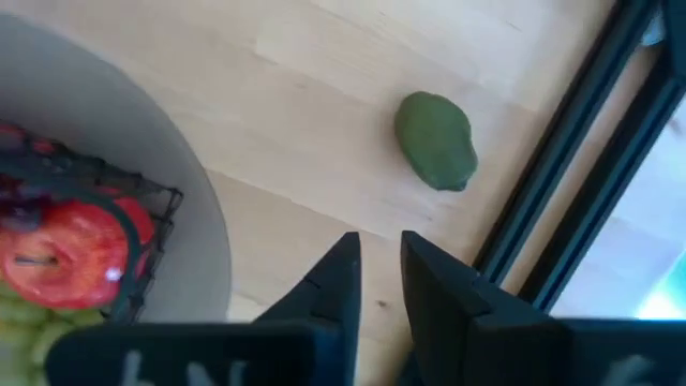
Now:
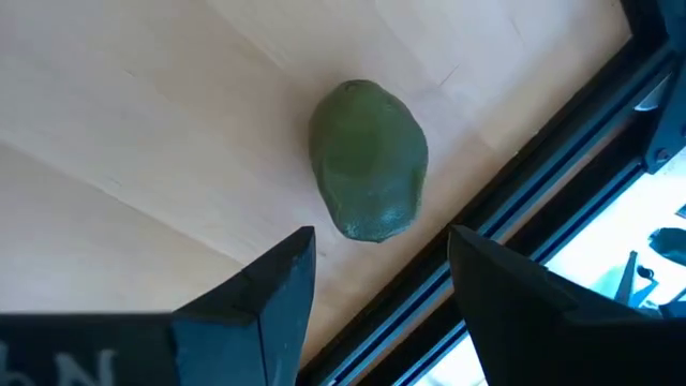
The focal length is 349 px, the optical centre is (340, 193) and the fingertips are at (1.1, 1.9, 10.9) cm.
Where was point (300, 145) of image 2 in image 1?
[392, 144]
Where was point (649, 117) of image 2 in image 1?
[666, 45]
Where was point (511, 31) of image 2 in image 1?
[512, 30]
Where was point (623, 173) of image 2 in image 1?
[663, 93]
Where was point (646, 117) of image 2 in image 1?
[662, 47]
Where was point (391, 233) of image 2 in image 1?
[464, 178]
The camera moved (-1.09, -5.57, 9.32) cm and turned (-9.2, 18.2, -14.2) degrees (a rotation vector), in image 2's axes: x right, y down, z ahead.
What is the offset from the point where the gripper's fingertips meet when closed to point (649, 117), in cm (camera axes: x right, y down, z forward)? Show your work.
Same point in image 1: (666, 45)
Lens distortion: small
With the camera's turn undone = (666, 45) rotated by (9.2, -18.2, 14.2) degrees = (540, 76)
Parallax in x = 540 - 649 = -109 px
Pixels from centre = 540 - 340 = 200 px
Depth = (focal length * move right - pixels from centre * move ahead) / parallax = (349 * (-1.09) - 200 * 9.32) / (-109) = (-380.41 - 1864) / (-109) = -2244.41 / (-109) = 20.6 cm
Right of the camera: about 18.5 cm
Down from the camera: about -4.6 cm
Offset = (right, down, depth) - fingertips = (18.5, -4.6, 20.6) - (1.1, 1.9, 10.9) = (17.4, -6.5, 9.7) cm
Between the fingers? no
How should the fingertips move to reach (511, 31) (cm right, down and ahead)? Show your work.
Same point in image 1: (512, 30)
Lens distortion: small
With the camera's turn undone = (512, 30) rotated by (9.2, -18.2, 14.2) degrees = (437, 14)
Parallax in x = 437 - 511 = -74 px
Pixels from centre = 437 - 340 = 97 px
Depth = (focal length * move right - pixels from centre * move ahead) / parallax = (349 * (-1.09) - 97 * 9.32) / (-74) = (-380.41 - 904.04) / (-74) = -1284.45 / (-74) = 17.4 cm
Right of the camera = (x - centre x) * depth / focal length = (511 - 340) * 17.4 / 349 = 8.5 cm
Down from the camera = (y - centre y) * depth / focal length = (31 - 193) * 17.4 / 349 = -8.1 cm
Offset = (right, down, depth) - fingertips = (8.5, -8.1, 17.4) - (1.1, 1.9, 10.9) = (7.4, -10.0, 6.5) cm
Between the fingers? no
